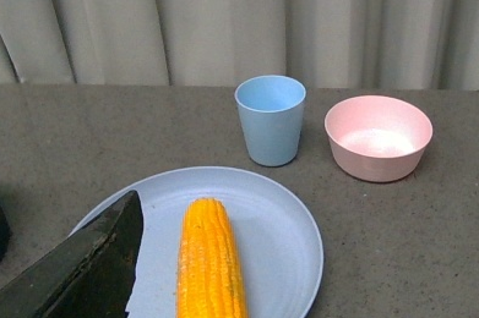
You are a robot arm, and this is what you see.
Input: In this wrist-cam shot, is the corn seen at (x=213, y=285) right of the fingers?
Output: no
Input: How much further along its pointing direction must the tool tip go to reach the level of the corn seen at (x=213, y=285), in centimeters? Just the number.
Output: 16.3
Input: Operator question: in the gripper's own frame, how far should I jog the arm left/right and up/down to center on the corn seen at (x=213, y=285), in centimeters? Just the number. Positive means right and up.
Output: (-6.7, -23.2)
